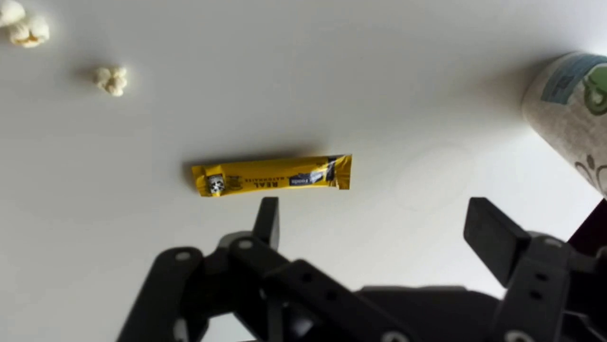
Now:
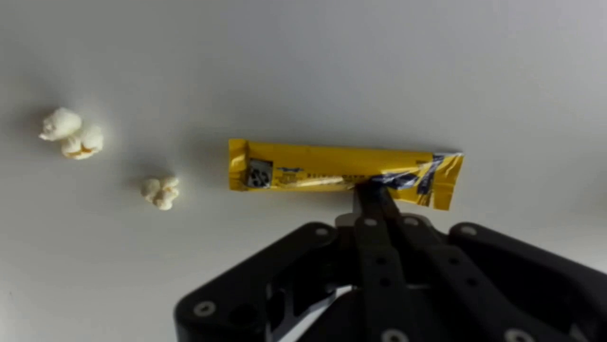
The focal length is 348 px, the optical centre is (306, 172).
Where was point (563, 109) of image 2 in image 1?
[431, 17]
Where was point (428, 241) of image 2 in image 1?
on the gripper
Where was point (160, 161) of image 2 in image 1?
[108, 54]
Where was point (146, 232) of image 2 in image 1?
[97, 122]
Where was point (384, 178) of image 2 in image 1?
moved
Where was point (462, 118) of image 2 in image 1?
[361, 21]
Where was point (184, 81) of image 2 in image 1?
out of view
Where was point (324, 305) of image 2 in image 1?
on the gripper
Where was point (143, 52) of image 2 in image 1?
out of view
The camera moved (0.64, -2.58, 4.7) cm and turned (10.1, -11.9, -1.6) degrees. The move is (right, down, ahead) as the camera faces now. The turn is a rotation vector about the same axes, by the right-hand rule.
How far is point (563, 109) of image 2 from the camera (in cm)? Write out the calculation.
Match in image 1: (431, 17)
Lens distortion: small
With the camera's turn undone = (431, 17) rotated by (-10.1, 11.9, 1.6) degrees = (513, 79)
Disparity in x = 513 - 563 = -50 px
Pixels from centre = 513 - 306 = 207 px
Depth = (focal length * move right - pixels from centre * move ahead) / disparity = (348 * 0.64 - 207 * 4.7) / (-50) = (222.72 - 972.9) / (-50) = -750.18 / (-50) = 15.0 cm
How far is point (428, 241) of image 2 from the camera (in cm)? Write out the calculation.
Match in image 1: it moves with the camera, so can't triangulate
Estimated depth ≈ 11.5 cm
